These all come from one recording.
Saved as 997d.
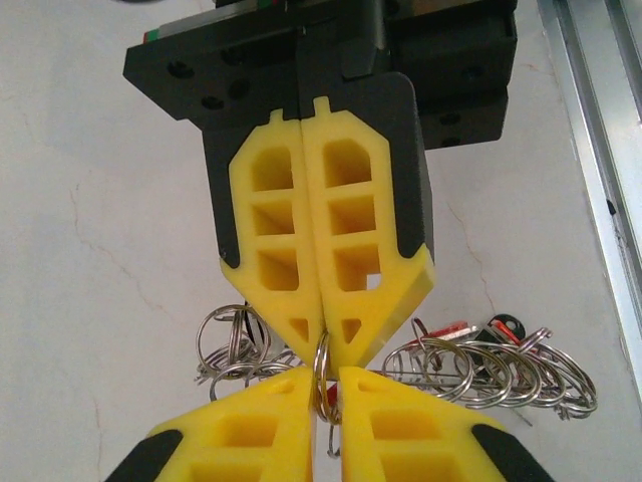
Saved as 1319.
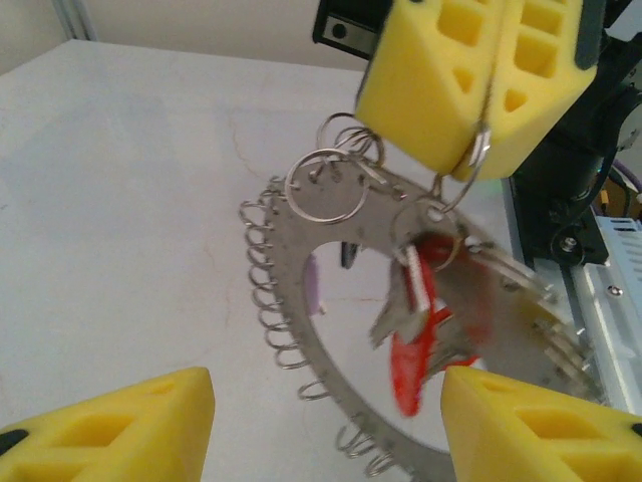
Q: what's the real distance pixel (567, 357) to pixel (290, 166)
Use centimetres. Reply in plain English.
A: ~36.9 centimeters
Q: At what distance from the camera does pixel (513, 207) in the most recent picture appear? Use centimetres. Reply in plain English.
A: Estimated at 39.0 centimeters.
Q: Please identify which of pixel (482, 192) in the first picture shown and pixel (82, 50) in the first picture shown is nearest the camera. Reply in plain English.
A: That's pixel (482, 192) in the first picture shown.
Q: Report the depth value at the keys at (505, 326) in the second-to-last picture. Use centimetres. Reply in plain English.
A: Approximately 25.2 centimeters.
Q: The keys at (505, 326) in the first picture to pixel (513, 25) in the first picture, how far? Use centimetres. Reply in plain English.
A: It's about 20.2 centimeters.
